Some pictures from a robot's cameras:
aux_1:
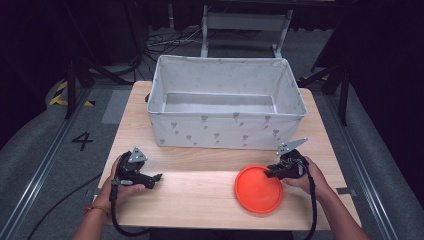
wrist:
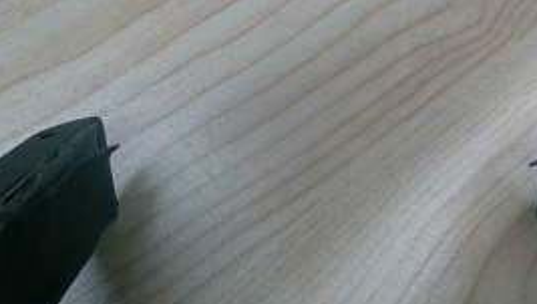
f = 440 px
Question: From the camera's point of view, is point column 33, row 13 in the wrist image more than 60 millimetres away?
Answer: Yes.

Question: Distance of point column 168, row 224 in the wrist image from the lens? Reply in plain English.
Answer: The depth is 98 millimetres.

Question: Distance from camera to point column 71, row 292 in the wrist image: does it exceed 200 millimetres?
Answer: No.

